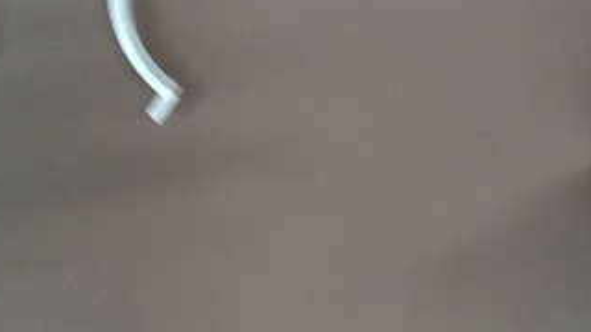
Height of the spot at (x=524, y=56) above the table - 0.0 cm
